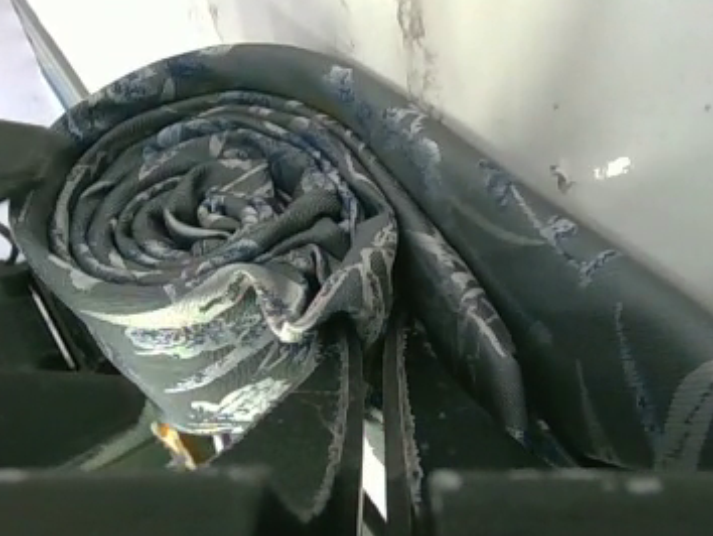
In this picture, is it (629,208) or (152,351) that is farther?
(152,351)

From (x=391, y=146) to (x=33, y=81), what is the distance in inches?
26.72

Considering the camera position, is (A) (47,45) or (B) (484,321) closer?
(B) (484,321)

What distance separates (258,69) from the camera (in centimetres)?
14.8

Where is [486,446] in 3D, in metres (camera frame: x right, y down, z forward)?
(0.014, 0.019, 0.085)

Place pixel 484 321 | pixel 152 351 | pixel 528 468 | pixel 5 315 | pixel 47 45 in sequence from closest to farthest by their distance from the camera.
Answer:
pixel 528 468
pixel 484 321
pixel 152 351
pixel 5 315
pixel 47 45

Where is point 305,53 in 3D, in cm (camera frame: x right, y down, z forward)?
(-0.9, -3.9, 14.2)

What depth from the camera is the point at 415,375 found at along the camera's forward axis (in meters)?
0.108

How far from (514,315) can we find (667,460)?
0.028 meters

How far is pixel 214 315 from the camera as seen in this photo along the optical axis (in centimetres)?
13.0

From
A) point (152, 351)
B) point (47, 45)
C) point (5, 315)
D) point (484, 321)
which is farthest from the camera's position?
point (47, 45)

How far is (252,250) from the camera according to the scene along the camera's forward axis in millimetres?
131

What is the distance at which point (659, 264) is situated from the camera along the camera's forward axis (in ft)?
0.292

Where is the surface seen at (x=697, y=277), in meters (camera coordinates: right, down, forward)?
(0.037, 0.001, 0.085)

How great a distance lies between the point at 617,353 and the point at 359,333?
4.4cm

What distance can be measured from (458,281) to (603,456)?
3.1 cm

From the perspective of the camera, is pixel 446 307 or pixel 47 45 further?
pixel 47 45

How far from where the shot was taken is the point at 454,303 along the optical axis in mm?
115

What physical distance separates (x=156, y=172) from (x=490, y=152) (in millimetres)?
67

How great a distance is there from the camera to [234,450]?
87mm

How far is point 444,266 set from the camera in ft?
0.382

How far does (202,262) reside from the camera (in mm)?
131
